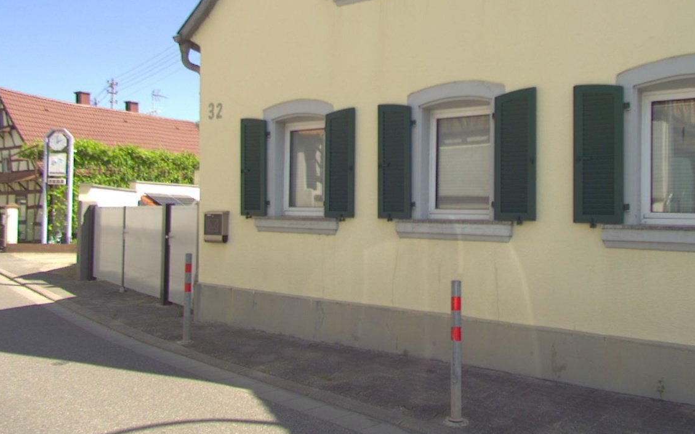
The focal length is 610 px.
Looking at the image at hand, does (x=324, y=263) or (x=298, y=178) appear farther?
(x=298, y=178)

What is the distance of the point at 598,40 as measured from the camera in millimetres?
5192

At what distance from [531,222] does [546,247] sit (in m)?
0.26

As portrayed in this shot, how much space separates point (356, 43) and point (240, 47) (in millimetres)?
1823

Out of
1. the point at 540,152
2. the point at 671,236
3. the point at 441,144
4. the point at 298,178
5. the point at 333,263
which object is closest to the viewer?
the point at 671,236

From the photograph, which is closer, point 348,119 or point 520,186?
point 520,186

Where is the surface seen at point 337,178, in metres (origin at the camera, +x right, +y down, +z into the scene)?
(-0.11, -0.43, 6.97)

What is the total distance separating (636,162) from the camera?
16.5 ft

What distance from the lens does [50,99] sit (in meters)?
32.1

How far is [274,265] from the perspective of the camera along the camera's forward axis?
24.8ft

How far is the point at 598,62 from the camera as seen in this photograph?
202 inches

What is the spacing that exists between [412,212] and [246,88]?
2919 mm

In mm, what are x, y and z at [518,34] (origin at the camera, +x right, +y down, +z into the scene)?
(1622, -1671, 5662)

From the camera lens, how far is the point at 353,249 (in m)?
6.88

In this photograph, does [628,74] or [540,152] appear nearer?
[628,74]

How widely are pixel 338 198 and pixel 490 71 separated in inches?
84.6

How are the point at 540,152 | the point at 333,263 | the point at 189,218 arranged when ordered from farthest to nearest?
the point at 189,218
the point at 333,263
the point at 540,152

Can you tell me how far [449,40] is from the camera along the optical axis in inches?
239

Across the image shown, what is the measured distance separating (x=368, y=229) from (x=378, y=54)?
6.15 ft

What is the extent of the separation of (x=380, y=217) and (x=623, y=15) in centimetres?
304

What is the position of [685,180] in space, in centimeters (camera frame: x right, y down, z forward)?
(287, -30, 505)

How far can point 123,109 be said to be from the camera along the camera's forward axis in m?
35.6

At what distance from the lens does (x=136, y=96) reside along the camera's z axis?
121ft
